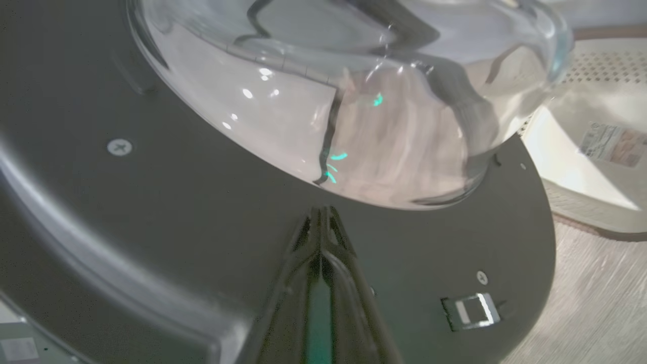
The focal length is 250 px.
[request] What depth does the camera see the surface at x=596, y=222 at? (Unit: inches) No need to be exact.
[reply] 15
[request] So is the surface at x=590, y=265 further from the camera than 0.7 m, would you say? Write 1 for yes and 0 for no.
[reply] 0
